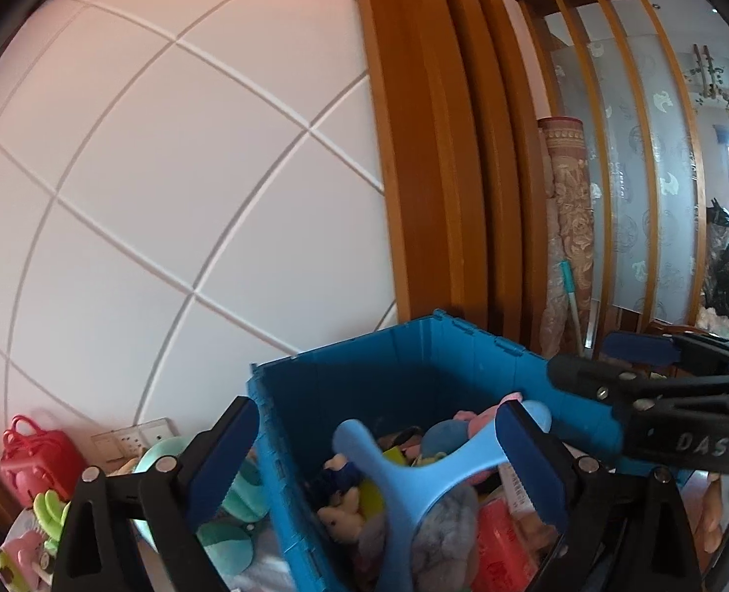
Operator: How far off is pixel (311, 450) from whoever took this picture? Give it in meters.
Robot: It's 0.571 meters away.
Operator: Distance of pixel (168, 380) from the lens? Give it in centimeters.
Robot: Somewhere near 56.0 centimeters.
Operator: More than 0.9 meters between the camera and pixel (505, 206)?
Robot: no
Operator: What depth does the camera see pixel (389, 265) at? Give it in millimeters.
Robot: 748 millimeters from the camera.
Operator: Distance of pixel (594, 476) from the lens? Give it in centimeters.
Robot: Somewhere near 5.5 centimeters.
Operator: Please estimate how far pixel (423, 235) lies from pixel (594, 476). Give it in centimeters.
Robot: 61.3 centimeters or so.
